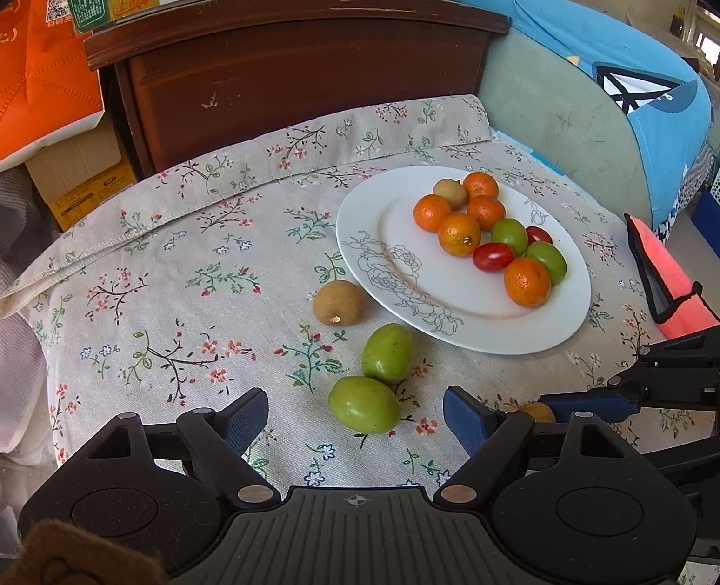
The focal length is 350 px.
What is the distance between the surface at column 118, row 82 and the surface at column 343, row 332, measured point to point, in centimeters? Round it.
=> My estimate is 28 centimeters.
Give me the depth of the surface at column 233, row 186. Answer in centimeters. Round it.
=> Roughly 28 centimeters.
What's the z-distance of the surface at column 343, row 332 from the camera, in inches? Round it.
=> It's about 8 inches away.
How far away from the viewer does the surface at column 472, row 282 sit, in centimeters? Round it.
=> 23 centimeters.
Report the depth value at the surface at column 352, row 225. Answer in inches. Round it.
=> I'd estimate 10 inches.
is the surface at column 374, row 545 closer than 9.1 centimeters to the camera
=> yes
